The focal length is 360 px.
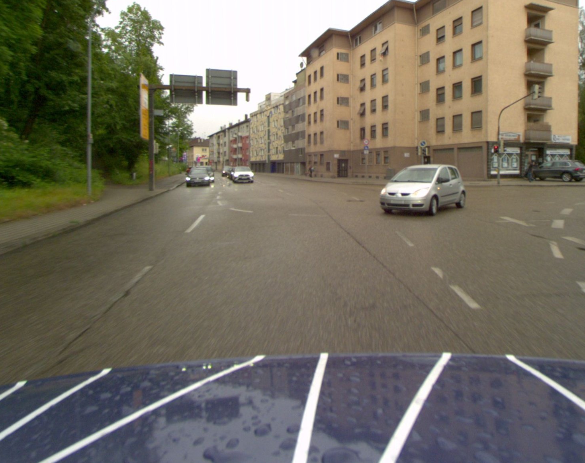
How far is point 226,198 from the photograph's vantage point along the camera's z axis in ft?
61.1

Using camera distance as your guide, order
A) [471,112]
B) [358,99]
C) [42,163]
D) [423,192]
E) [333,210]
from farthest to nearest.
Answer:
1. [358,99]
2. [471,112]
3. [42,163]
4. [333,210]
5. [423,192]

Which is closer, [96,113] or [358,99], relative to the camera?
[96,113]

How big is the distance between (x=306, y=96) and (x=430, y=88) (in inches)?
986

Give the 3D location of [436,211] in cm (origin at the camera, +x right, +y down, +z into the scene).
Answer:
(438, -60, 1063)

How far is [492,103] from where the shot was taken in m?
26.5

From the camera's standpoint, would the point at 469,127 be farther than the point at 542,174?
Yes

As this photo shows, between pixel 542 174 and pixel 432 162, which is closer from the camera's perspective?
pixel 542 174

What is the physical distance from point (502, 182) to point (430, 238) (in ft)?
76.8

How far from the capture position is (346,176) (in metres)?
44.5

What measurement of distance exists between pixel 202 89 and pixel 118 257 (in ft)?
57.9

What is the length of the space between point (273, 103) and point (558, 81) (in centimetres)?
5417

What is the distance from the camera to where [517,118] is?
89.9ft

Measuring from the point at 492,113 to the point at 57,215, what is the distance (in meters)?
28.8

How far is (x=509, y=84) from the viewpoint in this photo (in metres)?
26.6

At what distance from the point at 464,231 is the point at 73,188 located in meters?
17.8

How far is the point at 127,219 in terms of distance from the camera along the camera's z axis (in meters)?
12.6

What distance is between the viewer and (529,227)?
9.40 meters

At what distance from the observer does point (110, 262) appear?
7.04 metres

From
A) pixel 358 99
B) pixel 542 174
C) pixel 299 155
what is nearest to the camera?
pixel 542 174

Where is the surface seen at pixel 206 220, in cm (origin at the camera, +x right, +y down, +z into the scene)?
(-256, -38, 1146)

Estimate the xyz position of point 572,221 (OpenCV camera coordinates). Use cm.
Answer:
(838, -28, 1017)

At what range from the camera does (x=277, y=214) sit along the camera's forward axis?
1219 cm
